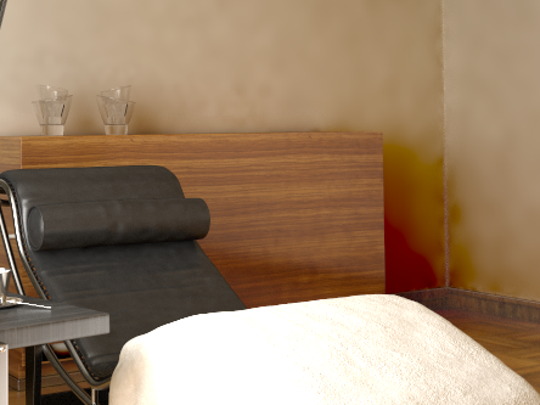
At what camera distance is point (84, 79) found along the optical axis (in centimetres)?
438

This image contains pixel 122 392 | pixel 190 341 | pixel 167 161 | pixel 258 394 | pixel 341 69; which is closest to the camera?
pixel 258 394

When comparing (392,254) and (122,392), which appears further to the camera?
(392,254)

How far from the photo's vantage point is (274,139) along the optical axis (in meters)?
4.40

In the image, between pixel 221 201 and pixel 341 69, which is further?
pixel 341 69

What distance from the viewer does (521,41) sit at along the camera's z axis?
200 inches

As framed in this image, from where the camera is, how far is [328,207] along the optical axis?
4575 millimetres

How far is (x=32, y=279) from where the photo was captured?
121 inches

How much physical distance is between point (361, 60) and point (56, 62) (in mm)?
1597

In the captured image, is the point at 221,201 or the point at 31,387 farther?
the point at 221,201

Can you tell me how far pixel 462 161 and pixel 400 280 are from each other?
674 mm

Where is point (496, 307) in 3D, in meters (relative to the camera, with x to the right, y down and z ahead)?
(1.09, 0.50, 5.31)

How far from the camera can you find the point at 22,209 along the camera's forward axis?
3.17 m

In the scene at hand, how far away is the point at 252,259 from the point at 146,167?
0.98m

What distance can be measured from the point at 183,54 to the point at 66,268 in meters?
1.77

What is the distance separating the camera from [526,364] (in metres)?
4.24

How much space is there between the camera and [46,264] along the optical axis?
3.09 m

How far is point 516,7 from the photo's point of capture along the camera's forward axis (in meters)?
5.09

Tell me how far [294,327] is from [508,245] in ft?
10.2

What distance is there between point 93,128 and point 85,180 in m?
1.13

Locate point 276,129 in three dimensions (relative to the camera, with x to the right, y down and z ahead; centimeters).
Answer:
(3, -34, 494)

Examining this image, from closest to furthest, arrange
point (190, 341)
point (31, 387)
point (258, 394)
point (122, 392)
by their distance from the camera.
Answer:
point (258, 394) → point (190, 341) → point (122, 392) → point (31, 387)

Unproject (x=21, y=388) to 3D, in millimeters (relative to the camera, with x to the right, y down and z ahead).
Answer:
(-881, 654, 3851)
